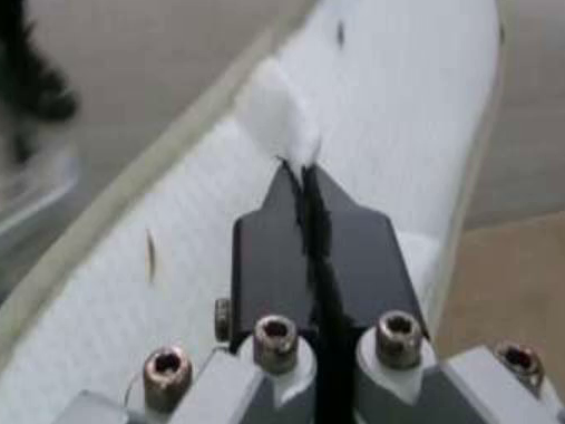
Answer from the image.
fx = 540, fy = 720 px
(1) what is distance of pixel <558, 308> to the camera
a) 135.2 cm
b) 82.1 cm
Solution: b
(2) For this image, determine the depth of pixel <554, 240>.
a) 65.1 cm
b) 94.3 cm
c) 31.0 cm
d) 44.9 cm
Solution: b
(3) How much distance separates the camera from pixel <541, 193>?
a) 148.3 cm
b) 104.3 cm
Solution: b
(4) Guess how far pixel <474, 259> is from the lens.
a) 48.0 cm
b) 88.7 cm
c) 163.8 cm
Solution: b
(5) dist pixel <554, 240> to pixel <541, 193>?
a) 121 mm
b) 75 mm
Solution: a
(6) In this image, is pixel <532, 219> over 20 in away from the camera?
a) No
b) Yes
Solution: b
